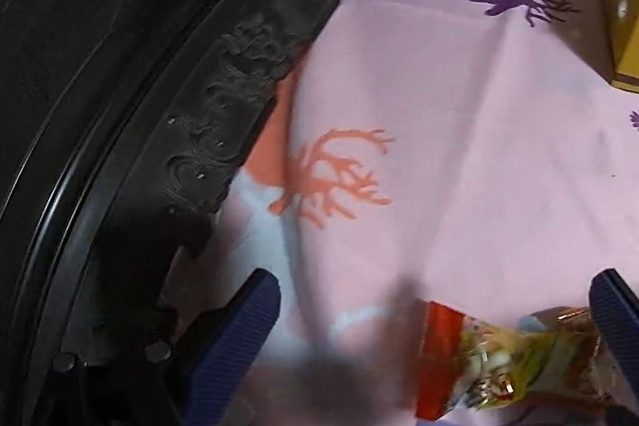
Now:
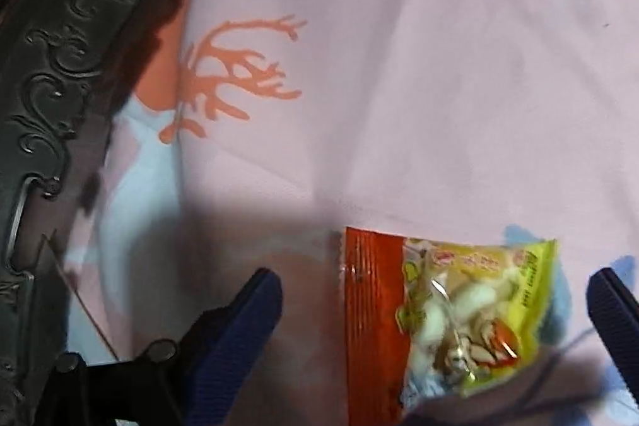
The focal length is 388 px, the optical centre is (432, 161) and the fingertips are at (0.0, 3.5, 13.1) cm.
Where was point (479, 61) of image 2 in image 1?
[519, 197]
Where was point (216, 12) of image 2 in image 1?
[321, 115]
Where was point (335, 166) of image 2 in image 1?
[415, 261]
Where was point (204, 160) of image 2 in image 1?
[322, 247]
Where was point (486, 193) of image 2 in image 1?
[511, 294]
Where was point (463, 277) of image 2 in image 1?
[495, 345]
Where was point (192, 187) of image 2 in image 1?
[312, 267]
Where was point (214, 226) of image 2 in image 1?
[330, 297]
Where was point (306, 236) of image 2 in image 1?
[392, 308]
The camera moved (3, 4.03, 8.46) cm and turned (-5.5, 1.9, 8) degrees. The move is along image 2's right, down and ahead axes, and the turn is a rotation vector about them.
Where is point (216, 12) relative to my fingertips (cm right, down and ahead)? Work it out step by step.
In image 1: (321, 115)
Lens distortion: too large to triangulate
Estimated depth ≈ 19.2 cm
Right of the camera ≈ -12.9 cm
Down from the camera ≈ -8.9 cm
From the fingertips = (right, down, depth) - fingertips = (-12.9, -8.9, 19.2) - (0.0, 3.5, 13.1) = (-12.9, -12.4, 6.1) cm
Is that point where the fingertips would close? no
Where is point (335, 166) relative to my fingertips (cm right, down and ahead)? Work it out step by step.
In image 1: (415, 261)
Lens distortion: small
Without the rotation = (415, 261) rotated by (5.5, -1.9, -8) degrees = (414, 225)
Disparity in x = 414 - 335 = 79 px
Pixels from centre = 414 - 432 = -18 px
Depth = (focal length * move right - pixels from centre * move ahead) / disparity = (388 * 3 - (-18) * 8.46) / 79 = (1164 - (-152.28)) / 79 = 1316.28 / 79 = 16.7 cm
Right of the camera = (x - centre x) * depth / focal length = (335 - 432) * 16.7 / 388 = -4.2 cm
Down from the camera = (y - centre y) * depth / focal length = (166 - 161) * 16.7 / 388 = 0.2 cm
From the fingertips = (right, down, depth) - fingertips = (-4.2, 0.2, 16.7) - (0.0, 3.5, 13.1) = (-4.2, -3.3, 3.6) cm
Is that point where the fingertips would close? no
